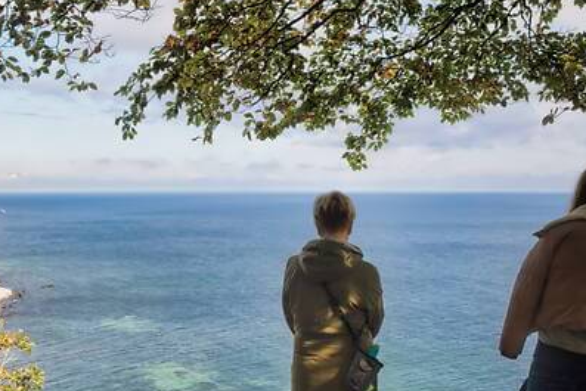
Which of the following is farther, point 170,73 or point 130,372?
point 130,372

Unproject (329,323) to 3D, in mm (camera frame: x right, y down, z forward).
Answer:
(220, 779, 4065)

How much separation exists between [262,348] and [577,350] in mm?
44975

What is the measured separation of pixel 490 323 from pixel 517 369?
1134 cm

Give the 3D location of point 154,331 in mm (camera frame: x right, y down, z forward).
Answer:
(-11201, 10961, 53367)

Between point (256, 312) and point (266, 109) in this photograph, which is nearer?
point (266, 109)

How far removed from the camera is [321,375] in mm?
4025

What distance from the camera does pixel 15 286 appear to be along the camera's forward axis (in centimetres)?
7360

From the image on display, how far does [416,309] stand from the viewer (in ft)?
186

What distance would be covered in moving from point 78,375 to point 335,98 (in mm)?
38369

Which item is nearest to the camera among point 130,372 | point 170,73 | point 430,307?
point 170,73

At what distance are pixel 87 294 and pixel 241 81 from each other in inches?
2692

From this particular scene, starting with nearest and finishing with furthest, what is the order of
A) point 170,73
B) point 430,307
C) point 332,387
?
point 332,387, point 170,73, point 430,307

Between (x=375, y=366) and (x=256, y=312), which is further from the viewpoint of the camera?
(x=256, y=312)

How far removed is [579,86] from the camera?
18.7ft

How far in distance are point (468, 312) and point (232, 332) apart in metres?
19.1

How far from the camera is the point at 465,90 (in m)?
7.21

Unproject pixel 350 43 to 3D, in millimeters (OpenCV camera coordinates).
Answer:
(559, -1493, 6912)

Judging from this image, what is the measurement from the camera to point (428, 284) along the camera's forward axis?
229ft

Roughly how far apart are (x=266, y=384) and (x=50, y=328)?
2341cm

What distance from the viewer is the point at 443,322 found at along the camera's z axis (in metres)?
51.5

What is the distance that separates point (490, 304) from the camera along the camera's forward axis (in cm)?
5758

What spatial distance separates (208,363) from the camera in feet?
143
